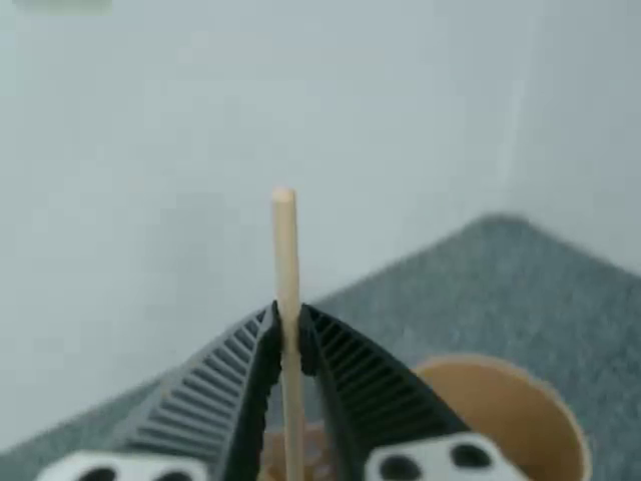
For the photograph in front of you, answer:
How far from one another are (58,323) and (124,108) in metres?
0.178

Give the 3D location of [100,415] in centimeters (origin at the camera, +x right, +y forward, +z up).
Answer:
(-19.6, 41.0, -15.7)

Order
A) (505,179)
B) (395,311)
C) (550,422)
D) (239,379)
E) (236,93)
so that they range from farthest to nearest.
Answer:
(505,179)
(395,311)
(236,93)
(550,422)
(239,379)

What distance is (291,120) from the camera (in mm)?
403

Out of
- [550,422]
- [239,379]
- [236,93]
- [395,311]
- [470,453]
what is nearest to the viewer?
[470,453]

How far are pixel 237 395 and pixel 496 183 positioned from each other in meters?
0.640

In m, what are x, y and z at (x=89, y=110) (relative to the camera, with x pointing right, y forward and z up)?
(-0.153, 0.303, 0.087)

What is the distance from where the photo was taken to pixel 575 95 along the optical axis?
54.3cm

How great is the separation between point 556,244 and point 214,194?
46.0 centimetres

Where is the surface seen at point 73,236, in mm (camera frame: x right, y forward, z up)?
(-181, 336, 3)

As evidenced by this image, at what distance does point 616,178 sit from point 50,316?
610 millimetres

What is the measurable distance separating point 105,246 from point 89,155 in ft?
0.241

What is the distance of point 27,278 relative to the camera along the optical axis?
33.0 centimetres

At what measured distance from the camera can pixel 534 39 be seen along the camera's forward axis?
1.818ft

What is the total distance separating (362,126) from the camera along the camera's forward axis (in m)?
0.457

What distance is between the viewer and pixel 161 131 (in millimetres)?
339

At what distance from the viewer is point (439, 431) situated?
0.263 ft

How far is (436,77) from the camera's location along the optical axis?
0.488m

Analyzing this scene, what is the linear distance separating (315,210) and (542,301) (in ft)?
0.912

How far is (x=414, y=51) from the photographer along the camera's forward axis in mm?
454

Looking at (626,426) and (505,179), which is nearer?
(626,426)

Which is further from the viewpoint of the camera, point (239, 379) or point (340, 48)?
point (340, 48)

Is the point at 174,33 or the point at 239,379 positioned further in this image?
the point at 174,33
